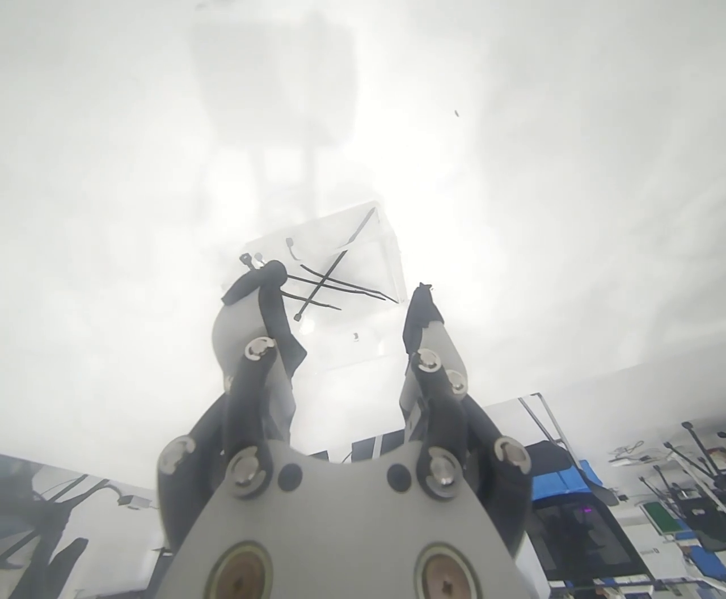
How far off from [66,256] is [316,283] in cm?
15.7

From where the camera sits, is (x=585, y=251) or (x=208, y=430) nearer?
(x=208, y=430)

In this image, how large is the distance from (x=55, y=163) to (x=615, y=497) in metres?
1.787

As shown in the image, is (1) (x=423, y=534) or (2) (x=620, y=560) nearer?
(1) (x=423, y=534)

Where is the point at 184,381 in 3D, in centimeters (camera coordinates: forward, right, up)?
(24.9, -16.3, -8.3)

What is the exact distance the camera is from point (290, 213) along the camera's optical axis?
15.3cm

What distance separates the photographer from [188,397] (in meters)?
0.266

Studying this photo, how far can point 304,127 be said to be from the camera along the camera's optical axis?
126 mm

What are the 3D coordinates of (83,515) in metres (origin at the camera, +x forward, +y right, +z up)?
(2.603, -2.741, -2.243)

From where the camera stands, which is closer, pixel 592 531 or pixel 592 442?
pixel 592 531

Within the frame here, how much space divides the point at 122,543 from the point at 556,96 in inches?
211.06

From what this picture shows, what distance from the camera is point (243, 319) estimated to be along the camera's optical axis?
97mm

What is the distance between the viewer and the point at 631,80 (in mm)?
124

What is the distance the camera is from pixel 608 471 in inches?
119.41

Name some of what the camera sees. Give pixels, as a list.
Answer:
- clear tray (391, 248)

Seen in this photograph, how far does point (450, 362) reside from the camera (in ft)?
0.281

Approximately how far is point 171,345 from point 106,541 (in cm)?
499.1

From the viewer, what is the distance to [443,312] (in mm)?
216
